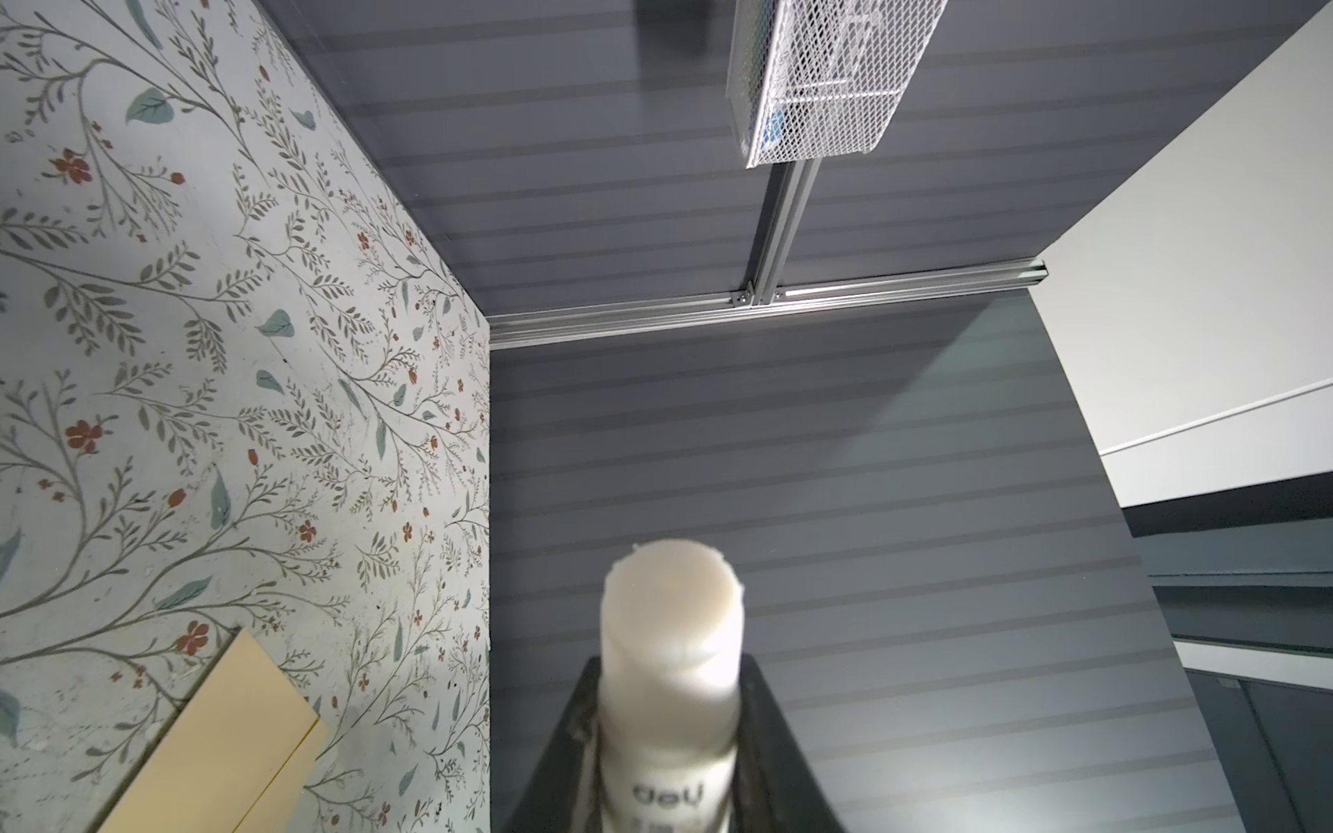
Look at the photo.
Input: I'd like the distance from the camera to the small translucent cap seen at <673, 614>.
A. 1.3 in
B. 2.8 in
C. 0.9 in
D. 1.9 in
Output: B
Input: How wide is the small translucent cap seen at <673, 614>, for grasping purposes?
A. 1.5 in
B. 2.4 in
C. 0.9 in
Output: C
